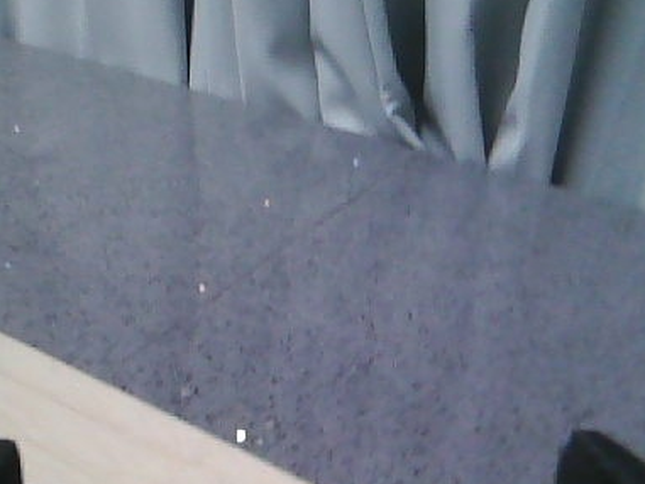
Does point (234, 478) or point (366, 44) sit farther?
point (366, 44)

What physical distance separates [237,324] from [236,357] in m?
0.026

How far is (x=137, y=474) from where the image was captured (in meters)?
0.248

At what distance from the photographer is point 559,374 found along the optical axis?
1.127 ft

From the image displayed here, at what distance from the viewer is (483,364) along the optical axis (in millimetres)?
346

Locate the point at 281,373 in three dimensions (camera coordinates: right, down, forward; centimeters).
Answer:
(-1.6, 5.2, 32.9)

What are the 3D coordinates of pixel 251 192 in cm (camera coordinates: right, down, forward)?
(-4.1, -2.9, 48.3)

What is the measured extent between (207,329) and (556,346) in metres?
0.151

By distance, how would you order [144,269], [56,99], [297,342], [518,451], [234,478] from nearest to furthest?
[234,478] → [518,451] → [297,342] → [144,269] → [56,99]

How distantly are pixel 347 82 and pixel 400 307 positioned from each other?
236 mm

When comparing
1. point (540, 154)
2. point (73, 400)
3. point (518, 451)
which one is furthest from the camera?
point (540, 154)

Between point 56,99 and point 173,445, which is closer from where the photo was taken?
point 173,445

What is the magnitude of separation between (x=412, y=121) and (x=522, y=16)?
0.315ft

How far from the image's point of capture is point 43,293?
368 millimetres

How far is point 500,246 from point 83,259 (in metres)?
0.215

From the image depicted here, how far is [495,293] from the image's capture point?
1.306ft

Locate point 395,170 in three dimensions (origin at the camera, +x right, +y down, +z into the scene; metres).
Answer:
(0.046, -0.045, 0.525)

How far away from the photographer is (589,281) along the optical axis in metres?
0.416

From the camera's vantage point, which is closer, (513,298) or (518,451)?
(518,451)

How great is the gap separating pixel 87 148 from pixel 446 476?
1.101 feet

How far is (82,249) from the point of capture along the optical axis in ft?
1.336

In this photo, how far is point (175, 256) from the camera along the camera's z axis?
409 mm

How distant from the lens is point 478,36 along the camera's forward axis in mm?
504
